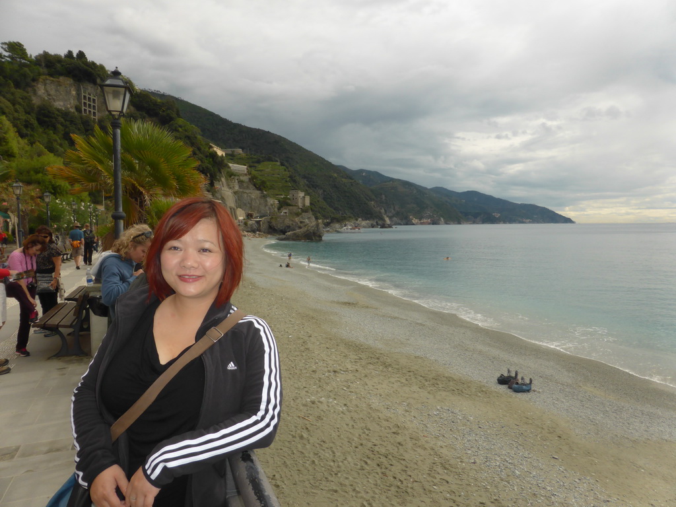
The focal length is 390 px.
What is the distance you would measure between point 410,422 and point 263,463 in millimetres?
2560

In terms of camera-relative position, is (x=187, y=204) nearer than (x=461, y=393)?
Yes

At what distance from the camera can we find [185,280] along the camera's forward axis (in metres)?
1.46

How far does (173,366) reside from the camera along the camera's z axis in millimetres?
1319

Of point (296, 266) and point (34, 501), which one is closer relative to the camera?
point (34, 501)

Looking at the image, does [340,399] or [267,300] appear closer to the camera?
[340,399]

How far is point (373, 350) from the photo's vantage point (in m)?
10.0

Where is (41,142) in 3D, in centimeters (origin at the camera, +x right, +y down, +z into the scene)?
(-3727, -1400, 4856)

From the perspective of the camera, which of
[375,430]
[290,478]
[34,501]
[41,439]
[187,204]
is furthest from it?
[375,430]

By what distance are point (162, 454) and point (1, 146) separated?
4379cm

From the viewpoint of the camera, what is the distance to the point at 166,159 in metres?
7.46

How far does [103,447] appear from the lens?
136 centimetres

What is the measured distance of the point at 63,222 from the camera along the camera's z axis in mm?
24328

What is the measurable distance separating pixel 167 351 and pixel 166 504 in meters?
0.55

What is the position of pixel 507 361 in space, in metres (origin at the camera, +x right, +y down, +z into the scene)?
(4.71, 3.00, 10.73)

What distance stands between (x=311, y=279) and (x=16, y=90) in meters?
58.3

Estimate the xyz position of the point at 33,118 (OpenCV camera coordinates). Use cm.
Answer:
(-4117, -1828, 5225)

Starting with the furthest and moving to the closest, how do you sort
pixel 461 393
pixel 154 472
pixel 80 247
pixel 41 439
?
pixel 80 247, pixel 461 393, pixel 41 439, pixel 154 472

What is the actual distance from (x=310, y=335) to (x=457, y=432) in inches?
209

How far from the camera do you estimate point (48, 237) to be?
6242mm

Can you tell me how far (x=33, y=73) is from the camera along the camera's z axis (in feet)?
205

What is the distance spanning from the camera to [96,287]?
4.53 m

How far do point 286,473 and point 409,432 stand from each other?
7.05ft
